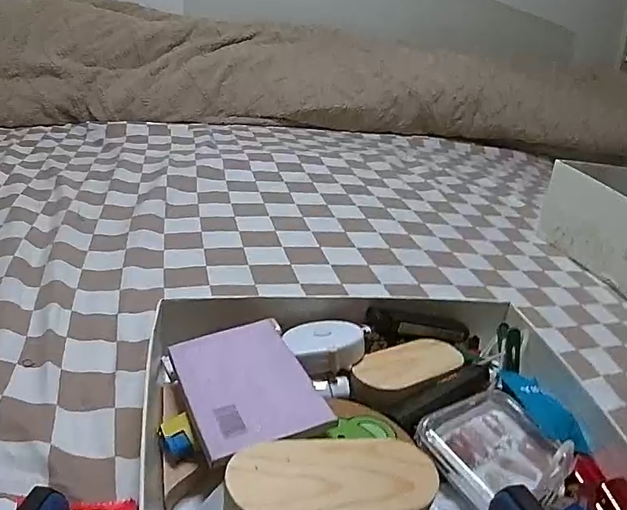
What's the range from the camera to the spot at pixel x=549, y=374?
31.7 cm
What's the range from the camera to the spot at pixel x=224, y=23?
103.7 cm
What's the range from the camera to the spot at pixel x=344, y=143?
94.0 cm
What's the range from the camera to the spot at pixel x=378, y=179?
75.4 cm
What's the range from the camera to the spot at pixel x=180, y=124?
92.1 cm
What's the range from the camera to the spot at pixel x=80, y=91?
86.0 cm
